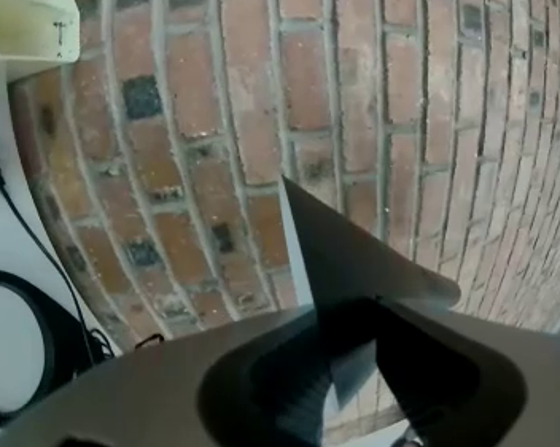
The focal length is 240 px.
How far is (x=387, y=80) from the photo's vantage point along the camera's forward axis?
0.735 feet

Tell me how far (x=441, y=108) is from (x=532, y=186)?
328 millimetres

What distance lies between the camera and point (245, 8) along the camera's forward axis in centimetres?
18.7

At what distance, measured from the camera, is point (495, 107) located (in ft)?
0.78

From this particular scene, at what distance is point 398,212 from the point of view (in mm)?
310

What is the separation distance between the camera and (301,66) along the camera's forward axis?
0.22 m

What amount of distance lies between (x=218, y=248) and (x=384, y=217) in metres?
0.22

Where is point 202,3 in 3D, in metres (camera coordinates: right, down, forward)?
(-0.090, -0.204, 0.183)

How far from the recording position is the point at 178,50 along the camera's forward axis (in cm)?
20.4

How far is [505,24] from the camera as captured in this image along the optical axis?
17.3cm

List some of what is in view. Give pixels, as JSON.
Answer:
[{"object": "thin cord", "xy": [34, 244]}]

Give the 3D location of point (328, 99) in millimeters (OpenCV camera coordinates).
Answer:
(47, -134, 234)

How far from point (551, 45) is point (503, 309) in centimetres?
73.5

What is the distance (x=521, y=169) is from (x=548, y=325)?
139.1 centimetres

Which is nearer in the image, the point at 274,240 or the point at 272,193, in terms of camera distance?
the point at 272,193

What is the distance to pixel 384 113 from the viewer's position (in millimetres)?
243

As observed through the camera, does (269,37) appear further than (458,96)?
No

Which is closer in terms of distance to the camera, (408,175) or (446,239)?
(408,175)
